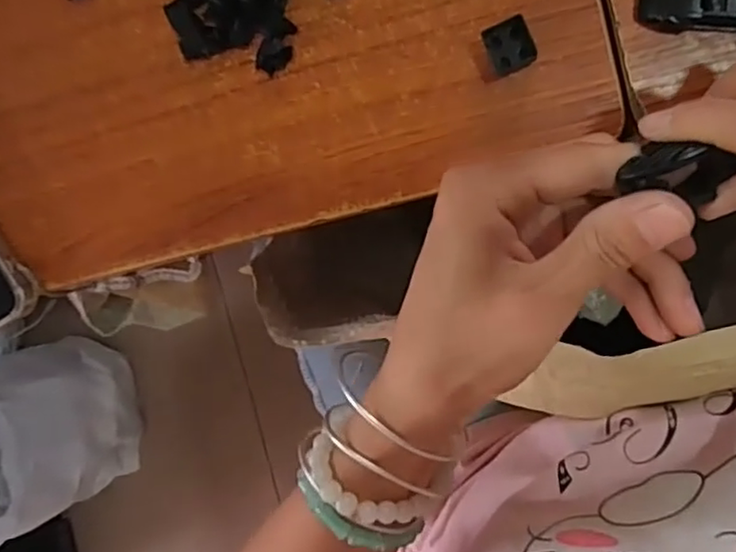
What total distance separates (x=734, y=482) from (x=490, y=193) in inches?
6.62

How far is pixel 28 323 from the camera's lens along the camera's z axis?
1.090m

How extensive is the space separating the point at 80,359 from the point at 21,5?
2.558 feet

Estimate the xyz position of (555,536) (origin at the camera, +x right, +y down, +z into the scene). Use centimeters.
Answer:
(7.5, 10.4, 25.0)

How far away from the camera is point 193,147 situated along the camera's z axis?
321 millimetres

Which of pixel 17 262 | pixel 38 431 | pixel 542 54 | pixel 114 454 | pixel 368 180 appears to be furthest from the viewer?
pixel 114 454

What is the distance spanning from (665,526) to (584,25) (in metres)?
0.217

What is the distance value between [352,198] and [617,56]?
14.0 centimetres

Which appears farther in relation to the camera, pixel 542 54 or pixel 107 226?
pixel 107 226

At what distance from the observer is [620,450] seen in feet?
0.950

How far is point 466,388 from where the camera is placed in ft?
0.640

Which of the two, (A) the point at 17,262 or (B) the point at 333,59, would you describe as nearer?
(B) the point at 333,59

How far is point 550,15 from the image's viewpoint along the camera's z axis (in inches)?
10.82

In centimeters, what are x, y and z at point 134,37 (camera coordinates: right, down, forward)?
(-11.1, -11.6, 32.2)

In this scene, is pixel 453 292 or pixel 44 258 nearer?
pixel 453 292

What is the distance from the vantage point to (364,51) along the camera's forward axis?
0.978ft

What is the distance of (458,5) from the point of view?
0.283 m

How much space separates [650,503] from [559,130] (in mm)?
170

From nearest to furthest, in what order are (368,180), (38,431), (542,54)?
(542,54), (368,180), (38,431)

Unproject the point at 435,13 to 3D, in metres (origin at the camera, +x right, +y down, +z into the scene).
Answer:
(0.031, -0.121, 0.286)

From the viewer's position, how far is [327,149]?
0.307 metres

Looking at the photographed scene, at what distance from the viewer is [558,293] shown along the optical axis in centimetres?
17.7

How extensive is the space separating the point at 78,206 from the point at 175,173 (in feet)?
0.178
